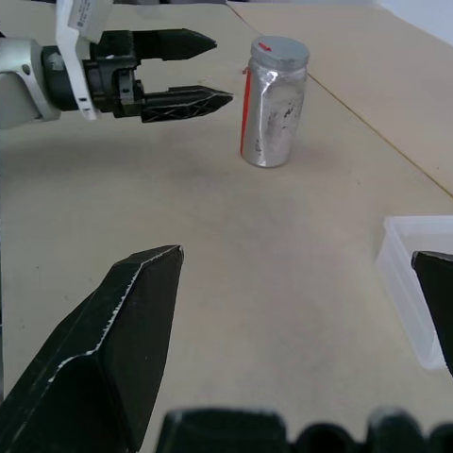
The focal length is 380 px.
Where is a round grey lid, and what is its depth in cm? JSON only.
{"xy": [277, 52], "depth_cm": 31.3}
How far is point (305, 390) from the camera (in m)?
0.228
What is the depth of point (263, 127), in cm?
34.8
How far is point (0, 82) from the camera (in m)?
0.263
